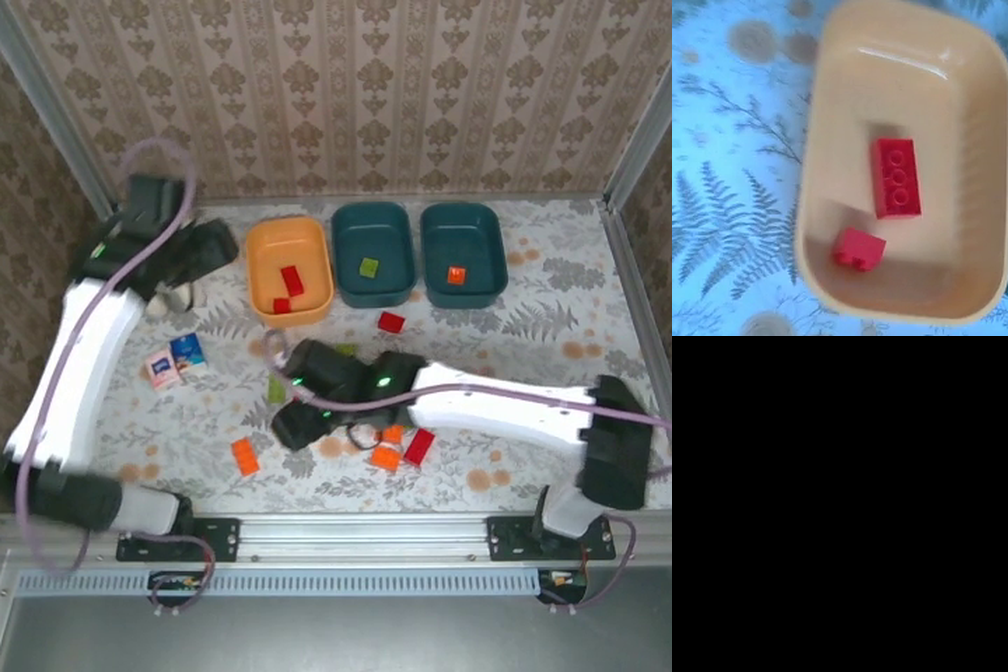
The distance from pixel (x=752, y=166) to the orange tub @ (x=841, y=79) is 107 millimeters.
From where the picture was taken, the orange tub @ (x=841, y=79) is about 437 millimeters away.
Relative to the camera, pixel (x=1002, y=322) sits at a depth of 427 millimeters.
